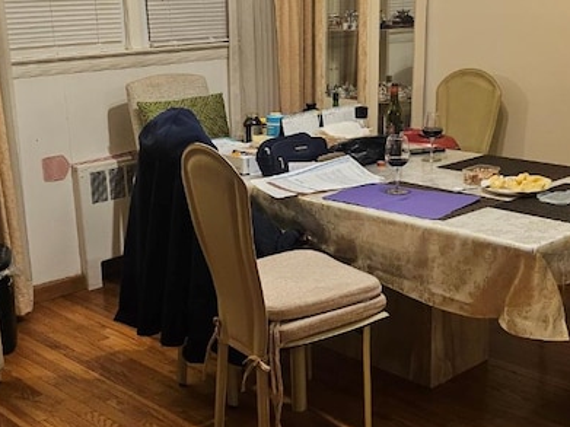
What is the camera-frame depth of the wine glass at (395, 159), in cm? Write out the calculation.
Edges: (397, 132), (397, 194)
Real size across the line of sight ~ 21.7 cm
Size in pixels = 194 - 132 = 62 px
Focal length ~ 830 px
Distance = focal length * real size / size in pixels = 830 * 21.7 / 62 = 290.5 cm
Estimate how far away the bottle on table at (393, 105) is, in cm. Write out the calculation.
Edges: (392, 83), (394, 134)
Real size across the line of sight ~ 27.8 cm
Size in pixels = sqrt((394 - 392)**2 + (134 - 83)**2) = 51 px
Distance = focal length * real size / size in pixels = 830 * 27.8 / 51 = 452.4 cm
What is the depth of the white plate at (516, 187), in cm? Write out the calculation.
Edges: (480, 187), (552, 183)
Real size across the line of sight ~ 23.1 cm
Size in pixels = sqrt((552 - 480)**2 + (187 - 183)**2) = 72 px
Distance = focal length * real size / size in pixels = 830 * 23.1 / 72 = 266.3 cm
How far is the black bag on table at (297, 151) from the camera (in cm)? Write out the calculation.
Edges: (256, 162), (326, 141)
Real size across the line of sight ~ 27.1 cm
Size in pixels = sqrt((326 - 256)**2 + (162 - 141)**2) = 73 px
Distance = focal length * real size / size in pixels = 830 * 27.1 / 73 = 308.1 cm
